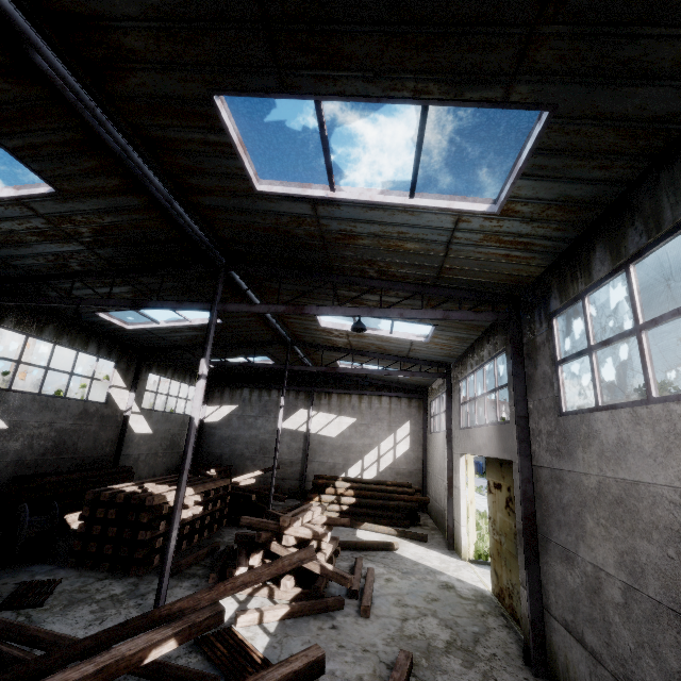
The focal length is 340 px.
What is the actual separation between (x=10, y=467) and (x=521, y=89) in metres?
17.3

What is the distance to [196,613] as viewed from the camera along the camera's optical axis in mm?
5062

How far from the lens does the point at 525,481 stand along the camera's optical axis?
7.45m

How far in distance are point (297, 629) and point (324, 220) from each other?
29.1 ft

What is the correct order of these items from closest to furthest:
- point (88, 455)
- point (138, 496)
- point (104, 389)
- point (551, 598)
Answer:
point (551, 598), point (138, 496), point (88, 455), point (104, 389)

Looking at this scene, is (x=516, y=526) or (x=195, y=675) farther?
(x=516, y=526)

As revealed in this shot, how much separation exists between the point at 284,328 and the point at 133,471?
10.2 metres

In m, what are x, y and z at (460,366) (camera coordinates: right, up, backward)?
(5.09, -1.11, -14.49)

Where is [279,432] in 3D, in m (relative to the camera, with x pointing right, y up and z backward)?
(-2.89, -4.34, -16.06)

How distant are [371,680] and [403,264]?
8.23 metres

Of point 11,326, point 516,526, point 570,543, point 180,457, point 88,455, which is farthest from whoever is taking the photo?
point 180,457

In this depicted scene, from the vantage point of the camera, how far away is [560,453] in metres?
6.40

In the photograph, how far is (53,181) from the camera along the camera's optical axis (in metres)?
6.71

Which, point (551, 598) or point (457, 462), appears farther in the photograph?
point (457, 462)

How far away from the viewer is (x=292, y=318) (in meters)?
13.9

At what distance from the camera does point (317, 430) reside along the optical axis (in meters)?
23.7

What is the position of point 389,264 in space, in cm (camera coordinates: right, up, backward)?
(120, 185, -829)

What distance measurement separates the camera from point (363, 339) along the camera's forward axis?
591 inches

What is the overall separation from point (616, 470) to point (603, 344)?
6.21ft

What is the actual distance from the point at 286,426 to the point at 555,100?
74.8 feet

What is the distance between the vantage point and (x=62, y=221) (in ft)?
25.9

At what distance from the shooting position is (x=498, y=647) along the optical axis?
741 cm

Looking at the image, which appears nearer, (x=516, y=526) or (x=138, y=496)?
(x=516, y=526)
